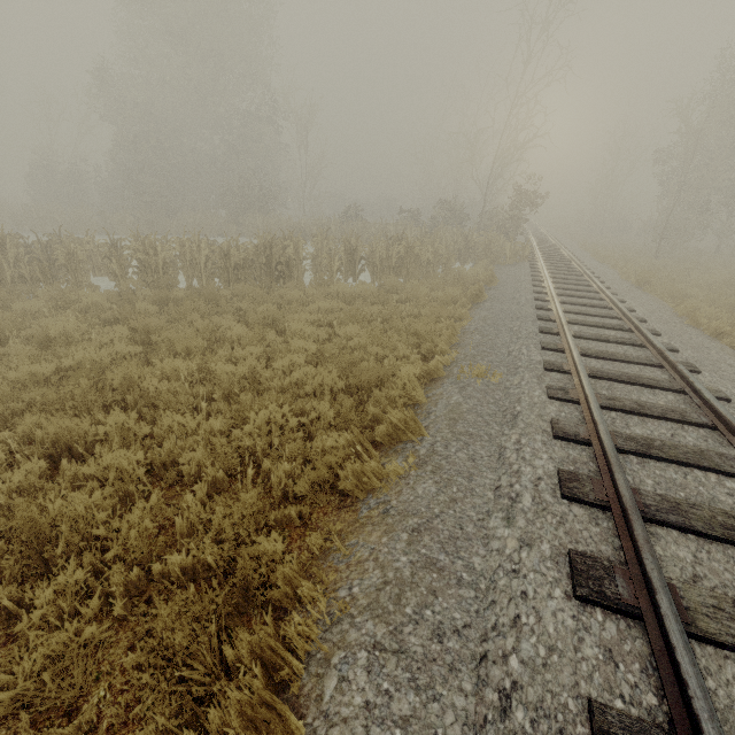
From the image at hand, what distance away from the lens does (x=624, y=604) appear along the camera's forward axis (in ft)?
8.20

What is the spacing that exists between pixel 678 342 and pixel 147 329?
1123 cm

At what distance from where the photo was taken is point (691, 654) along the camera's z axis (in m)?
2.08

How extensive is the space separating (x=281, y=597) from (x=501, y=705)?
1.67m

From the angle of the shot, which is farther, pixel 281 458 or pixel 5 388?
pixel 5 388

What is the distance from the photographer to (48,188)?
31594 mm

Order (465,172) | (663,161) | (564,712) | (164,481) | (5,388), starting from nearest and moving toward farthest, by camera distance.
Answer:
1. (564,712)
2. (164,481)
3. (5,388)
4. (663,161)
5. (465,172)

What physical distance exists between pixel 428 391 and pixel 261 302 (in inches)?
237

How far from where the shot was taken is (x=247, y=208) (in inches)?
1158

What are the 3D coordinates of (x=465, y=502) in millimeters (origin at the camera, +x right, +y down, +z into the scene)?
(956, 1314, 3578)

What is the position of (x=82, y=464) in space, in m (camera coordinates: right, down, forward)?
(-3.42, 1.16, 4.41)

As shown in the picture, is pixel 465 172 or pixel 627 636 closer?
pixel 627 636

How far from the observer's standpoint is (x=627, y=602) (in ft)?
8.22

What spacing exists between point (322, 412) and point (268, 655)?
2937mm

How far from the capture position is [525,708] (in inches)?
80.6

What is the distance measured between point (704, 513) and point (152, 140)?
3306cm

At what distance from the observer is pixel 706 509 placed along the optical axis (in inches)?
131

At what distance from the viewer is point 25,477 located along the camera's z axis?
3988mm

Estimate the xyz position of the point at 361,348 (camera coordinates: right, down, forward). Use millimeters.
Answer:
(-132, -397, 7703)

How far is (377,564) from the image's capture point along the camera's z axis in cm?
299

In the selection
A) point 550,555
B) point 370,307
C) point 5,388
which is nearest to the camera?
point 550,555

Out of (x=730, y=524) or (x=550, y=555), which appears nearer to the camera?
(x=550, y=555)
